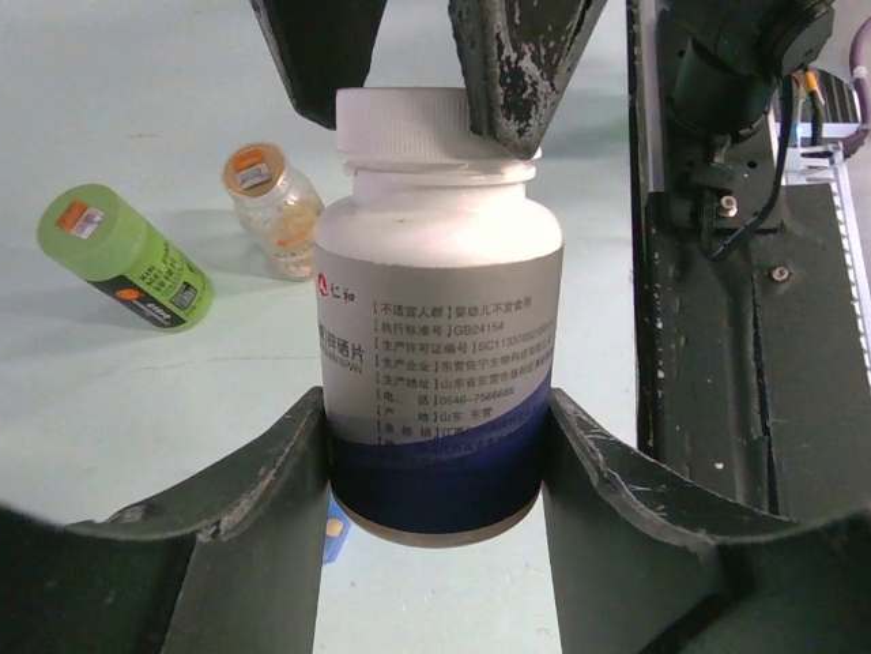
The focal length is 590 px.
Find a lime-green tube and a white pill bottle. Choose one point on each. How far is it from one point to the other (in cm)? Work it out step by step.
Lime-green tube: at (100, 239), depth ≈ 31.6 cm
White pill bottle: at (436, 244), depth ≈ 9.8 cm
Offset in the image plane ≈ 19.1 cm
Depth offset = 31.6 − 9.8 = 21.8 cm
Total distance = √(offset in the image plane² + depth offset²) = √(19.1² + 21.8²) = 29.0 cm
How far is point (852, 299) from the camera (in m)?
0.35
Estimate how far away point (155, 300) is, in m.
0.36
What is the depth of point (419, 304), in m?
0.10
